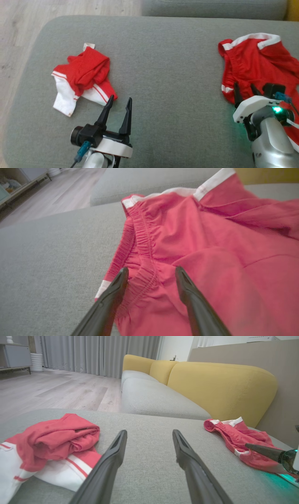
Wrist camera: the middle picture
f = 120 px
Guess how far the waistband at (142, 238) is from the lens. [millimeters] 141 millimeters.
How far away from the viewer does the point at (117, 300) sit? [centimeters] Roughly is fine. 8 centimeters.
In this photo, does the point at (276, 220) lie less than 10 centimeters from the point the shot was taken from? No.
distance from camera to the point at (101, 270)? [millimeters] 150 millimeters.
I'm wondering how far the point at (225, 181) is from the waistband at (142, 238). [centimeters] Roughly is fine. 14 centimeters.
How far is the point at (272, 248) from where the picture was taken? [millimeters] 115 millimeters.
